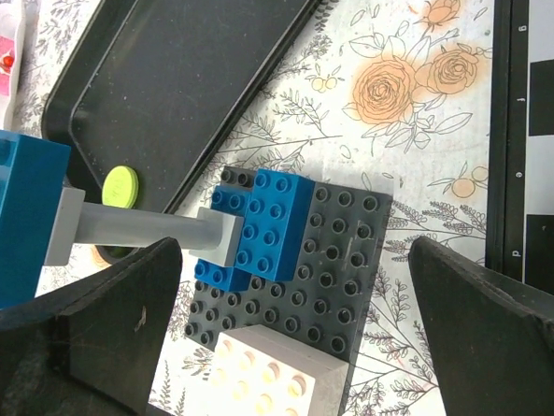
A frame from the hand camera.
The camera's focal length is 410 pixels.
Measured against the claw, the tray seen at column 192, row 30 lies left.
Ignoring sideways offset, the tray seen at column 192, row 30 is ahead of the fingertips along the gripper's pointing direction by 25.6 cm.
